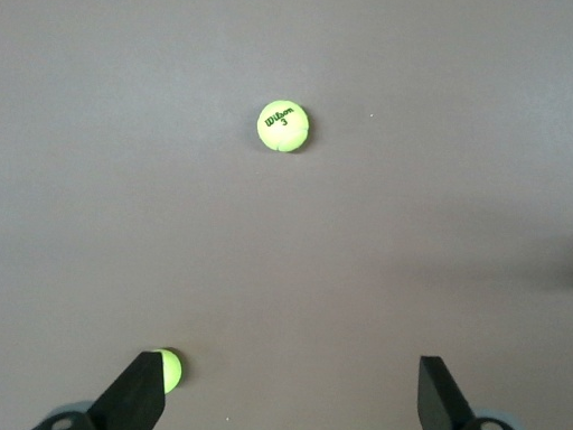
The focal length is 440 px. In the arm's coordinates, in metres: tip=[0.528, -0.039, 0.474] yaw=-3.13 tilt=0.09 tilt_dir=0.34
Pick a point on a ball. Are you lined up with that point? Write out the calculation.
Ball: pixel (282, 127)
Where the gripper would land: (338, 220)
Offset right in the image ≈ -0.068 m
Offset up in the image ≈ 0.132 m
Image right, in the arm's axes = (cos(yaw), sin(yaw)) = (cos(-3.13), sin(-3.13)) = (-1.000, -0.012)
Image up, in the arm's axes = (-sin(yaw), cos(yaw)) = (0.012, -1.000)
Move = offset right × image right + offset up × image up = -0.068 × (-1.000, -0.012) + 0.132 × (0.012, -1.000) = (0.070, -0.131) m
Goal = tip + move = (0.528, -0.039) + (0.070, -0.131) = (0.598, -0.170) m
Distance to move = √(0.070² + (-0.131)²) = 0.149 m
Lined up (within 0.02 m)? 0.149 ≥ 0.02, so no
